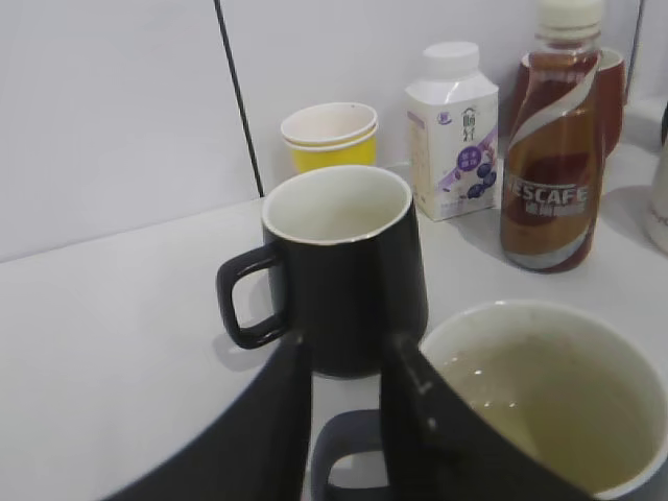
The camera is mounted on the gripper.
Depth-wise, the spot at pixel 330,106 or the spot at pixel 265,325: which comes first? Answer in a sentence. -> Of the spot at pixel 330,106 and the spot at pixel 265,325, the lower depth value goes to the spot at pixel 265,325.
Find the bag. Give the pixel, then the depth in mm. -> I don't see the bag anywhere in the frame.
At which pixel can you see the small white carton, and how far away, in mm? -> 452,130, 367mm
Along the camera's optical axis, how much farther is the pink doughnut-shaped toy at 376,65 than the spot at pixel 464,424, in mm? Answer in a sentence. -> No pink doughnut-shaped toy in view, so I can't say.
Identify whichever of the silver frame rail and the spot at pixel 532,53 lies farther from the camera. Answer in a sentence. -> There isn't a silver frame rail in this view.
